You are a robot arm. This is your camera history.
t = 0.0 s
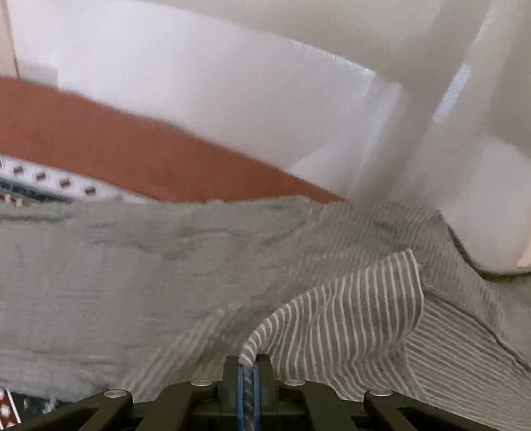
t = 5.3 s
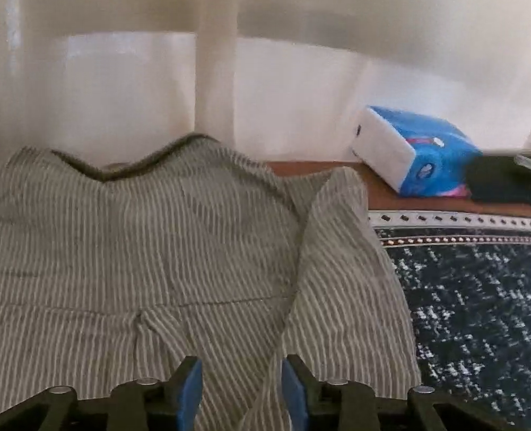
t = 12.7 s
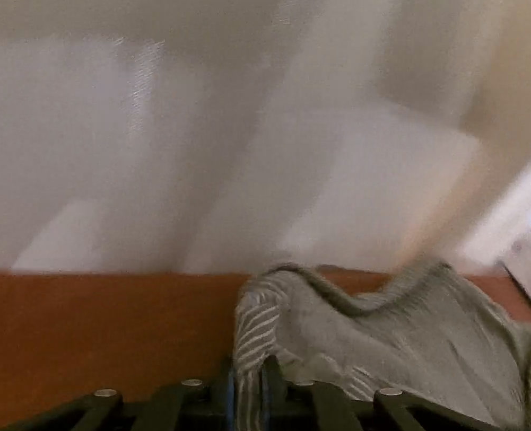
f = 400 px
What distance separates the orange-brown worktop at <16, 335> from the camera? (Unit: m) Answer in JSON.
{"value_m": 0.145}

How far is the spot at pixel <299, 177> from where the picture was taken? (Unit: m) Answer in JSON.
{"value_m": 0.194}

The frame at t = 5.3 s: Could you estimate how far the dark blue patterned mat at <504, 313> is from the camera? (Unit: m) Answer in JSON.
{"value_m": 0.283}

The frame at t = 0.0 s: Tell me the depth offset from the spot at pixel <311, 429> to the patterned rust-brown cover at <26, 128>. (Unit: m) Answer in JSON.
{"value_m": 0.223}

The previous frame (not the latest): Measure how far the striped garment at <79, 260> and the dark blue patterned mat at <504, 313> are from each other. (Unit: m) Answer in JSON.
{"value_m": 0.328}

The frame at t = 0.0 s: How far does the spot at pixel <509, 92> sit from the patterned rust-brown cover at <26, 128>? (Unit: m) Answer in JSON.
{"value_m": 0.395}

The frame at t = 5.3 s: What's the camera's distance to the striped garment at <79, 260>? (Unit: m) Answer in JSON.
{"value_m": 0.230}

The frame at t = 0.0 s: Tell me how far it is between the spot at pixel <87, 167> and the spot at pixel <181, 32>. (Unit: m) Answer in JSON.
{"value_m": 0.133}

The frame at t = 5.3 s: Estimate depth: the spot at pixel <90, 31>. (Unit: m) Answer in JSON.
{"value_m": 0.266}

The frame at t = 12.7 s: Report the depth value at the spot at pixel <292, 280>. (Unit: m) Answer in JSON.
{"value_m": 0.180}

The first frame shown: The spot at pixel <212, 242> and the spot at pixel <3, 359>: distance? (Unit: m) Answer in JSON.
{"value_m": 0.144}

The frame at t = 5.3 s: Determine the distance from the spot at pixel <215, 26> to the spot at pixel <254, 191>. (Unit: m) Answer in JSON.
{"value_m": 0.144}

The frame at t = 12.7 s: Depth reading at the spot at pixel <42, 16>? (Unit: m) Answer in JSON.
{"value_m": 0.101}

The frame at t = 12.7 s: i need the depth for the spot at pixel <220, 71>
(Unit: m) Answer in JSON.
{"value_m": 0.141}

